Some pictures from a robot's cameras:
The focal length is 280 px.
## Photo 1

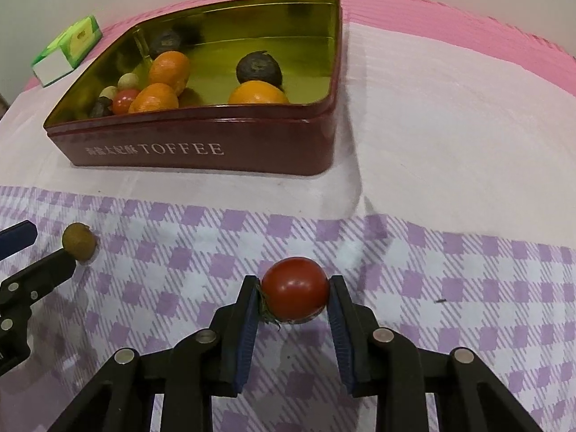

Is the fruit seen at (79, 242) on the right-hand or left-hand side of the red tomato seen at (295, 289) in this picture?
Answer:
Left
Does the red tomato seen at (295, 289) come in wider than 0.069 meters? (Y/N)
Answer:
N
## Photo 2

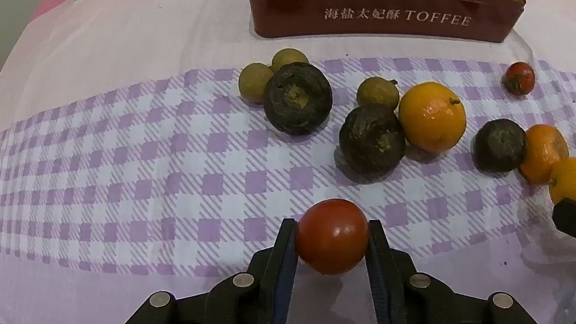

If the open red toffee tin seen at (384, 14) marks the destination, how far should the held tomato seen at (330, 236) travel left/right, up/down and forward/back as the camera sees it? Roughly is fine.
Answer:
0.04 meters right / 0.13 meters up / 0.09 meters forward
